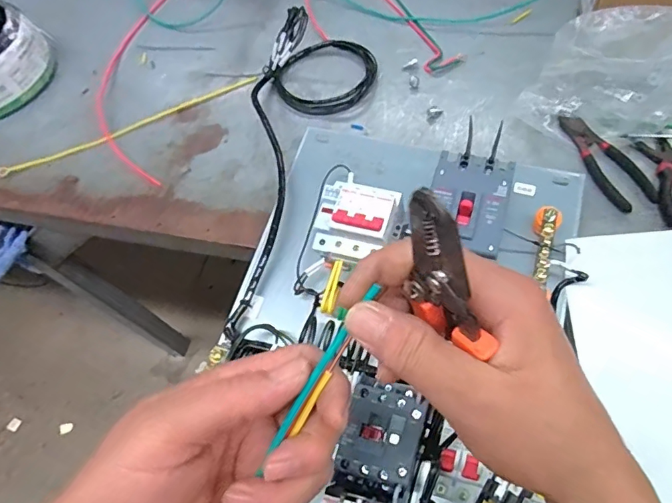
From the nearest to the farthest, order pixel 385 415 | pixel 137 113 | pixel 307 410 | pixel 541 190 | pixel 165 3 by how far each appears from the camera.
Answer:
pixel 307 410 < pixel 385 415 < pixel 541 190 < pixel 137 113 < pixel 165 3

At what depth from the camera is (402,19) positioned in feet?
2.357

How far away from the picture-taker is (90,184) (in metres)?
0.634

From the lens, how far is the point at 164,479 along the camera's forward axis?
0.210 meters

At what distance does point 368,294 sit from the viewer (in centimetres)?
22.1

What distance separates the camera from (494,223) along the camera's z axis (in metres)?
0.430

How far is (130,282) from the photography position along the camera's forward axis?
1.245 m

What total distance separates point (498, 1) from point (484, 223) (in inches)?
19.36

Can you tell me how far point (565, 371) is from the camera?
7.42 inches

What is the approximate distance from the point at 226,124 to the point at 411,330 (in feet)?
1.692

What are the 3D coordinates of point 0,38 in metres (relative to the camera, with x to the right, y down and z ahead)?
(-0.423, -0.273, 0.696)

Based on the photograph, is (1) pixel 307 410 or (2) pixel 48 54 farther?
(2) pixel 48 54

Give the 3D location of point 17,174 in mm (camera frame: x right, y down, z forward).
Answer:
(-383, -94, 659)

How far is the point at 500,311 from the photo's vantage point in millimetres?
199

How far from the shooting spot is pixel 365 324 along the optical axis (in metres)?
0.215

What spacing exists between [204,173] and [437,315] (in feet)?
1.534

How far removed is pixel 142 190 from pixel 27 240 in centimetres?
21.1

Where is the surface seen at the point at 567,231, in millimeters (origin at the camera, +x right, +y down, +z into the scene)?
(239, -21, 472)

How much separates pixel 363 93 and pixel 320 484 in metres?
0.526

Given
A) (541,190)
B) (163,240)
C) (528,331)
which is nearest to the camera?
(528,331)

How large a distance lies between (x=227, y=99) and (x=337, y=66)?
6.16 inches

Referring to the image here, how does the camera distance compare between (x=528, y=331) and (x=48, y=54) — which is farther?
(x=48, y=54)

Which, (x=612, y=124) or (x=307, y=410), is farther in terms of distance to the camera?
(x=612, y=124)
